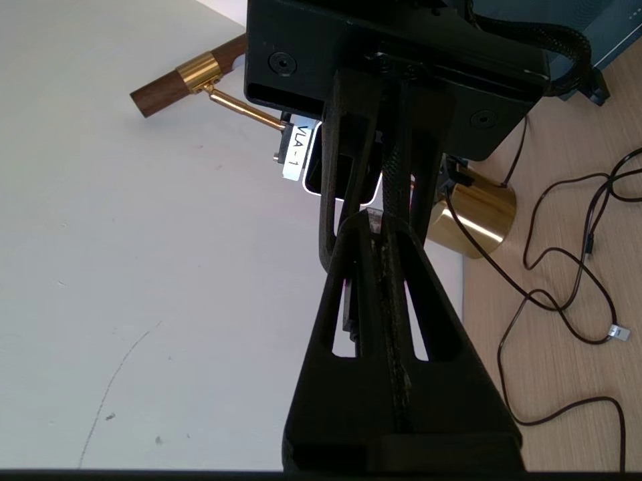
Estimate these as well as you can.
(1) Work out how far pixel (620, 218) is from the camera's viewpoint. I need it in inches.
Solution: 16.7 inches
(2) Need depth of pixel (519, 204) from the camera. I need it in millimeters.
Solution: 589 millimeters
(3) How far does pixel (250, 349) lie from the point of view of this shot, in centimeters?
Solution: 47.0 centimeters
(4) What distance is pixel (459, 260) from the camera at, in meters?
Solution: 0.659 meters
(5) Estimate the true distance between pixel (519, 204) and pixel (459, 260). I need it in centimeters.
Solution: 12.2 centimeters
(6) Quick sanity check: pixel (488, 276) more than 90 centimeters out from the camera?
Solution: no
